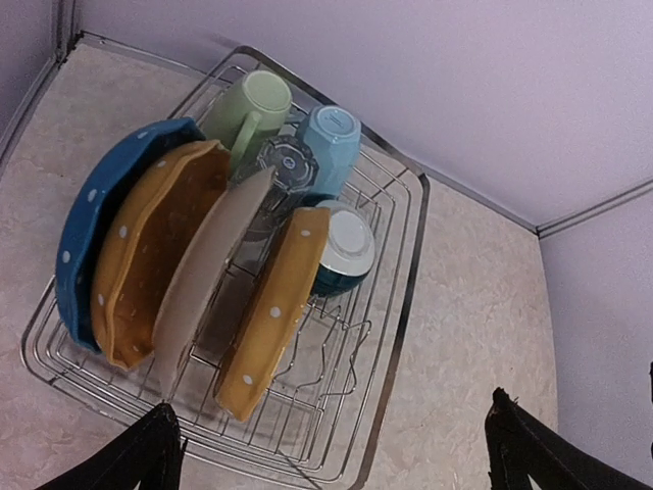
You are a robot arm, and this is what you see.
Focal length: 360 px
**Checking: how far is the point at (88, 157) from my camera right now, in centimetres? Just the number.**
34.2

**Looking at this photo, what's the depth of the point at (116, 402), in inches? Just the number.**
11.2

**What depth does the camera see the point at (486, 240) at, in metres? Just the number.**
0.715

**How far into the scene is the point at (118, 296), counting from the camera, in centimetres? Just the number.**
17.4

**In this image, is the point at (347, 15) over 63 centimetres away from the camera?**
no

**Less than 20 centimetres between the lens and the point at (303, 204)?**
no

